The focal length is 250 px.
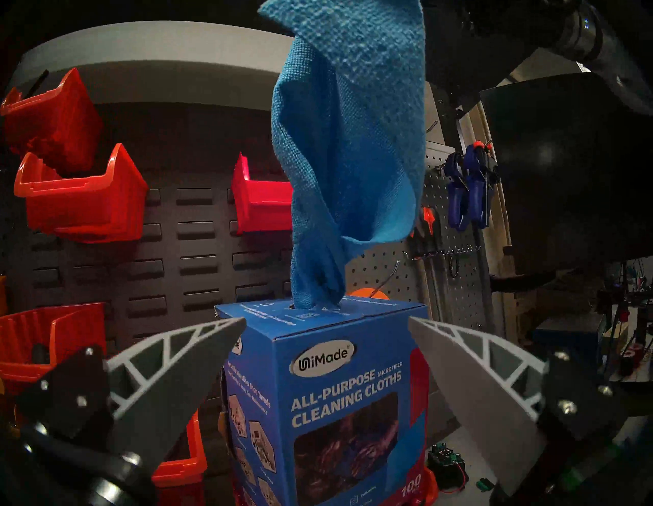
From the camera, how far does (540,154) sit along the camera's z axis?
1.224 feet

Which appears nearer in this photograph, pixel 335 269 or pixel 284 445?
pixel 284 445

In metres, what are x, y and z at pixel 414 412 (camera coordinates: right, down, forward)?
(0.088, 0.157, 0.228)

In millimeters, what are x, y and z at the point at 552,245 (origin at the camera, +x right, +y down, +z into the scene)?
(398, -15, 378)

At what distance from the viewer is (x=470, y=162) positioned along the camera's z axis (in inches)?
19.20

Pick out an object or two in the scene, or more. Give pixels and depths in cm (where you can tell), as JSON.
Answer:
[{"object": "blue cardboard box", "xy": [339, 396], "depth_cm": 18.3}, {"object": "shop towel", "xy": [348, 148]}]

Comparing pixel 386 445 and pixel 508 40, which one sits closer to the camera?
pixel 386 445

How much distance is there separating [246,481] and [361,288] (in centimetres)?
33.3

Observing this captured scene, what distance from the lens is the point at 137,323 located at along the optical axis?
11.85 inches

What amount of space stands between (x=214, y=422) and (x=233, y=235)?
27.8cm

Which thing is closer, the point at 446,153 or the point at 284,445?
the point at 284,445

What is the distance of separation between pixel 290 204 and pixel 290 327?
143 mm

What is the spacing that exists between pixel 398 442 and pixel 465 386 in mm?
204

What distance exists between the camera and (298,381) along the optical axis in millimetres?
166

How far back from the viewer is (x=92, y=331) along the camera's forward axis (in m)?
0.236

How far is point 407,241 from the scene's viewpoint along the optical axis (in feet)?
1.705

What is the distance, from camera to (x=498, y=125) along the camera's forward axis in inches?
16.00

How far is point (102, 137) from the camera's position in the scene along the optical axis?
0.972 feet
